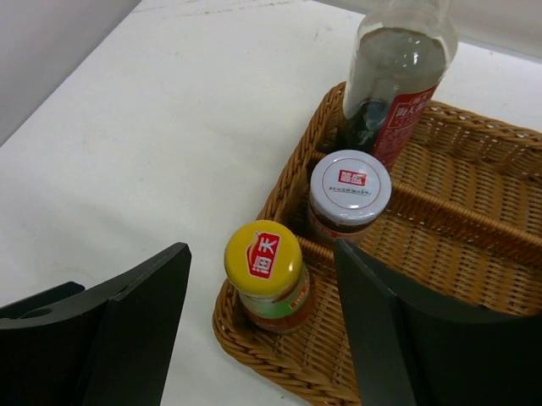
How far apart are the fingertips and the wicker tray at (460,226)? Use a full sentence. The wicker tray sits 9.1 inches from the gripper's fingertips.
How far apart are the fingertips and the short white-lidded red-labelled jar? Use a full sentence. The short white-lidded red-labelled jar sits 5.1 inches from the gripper's fingertips.
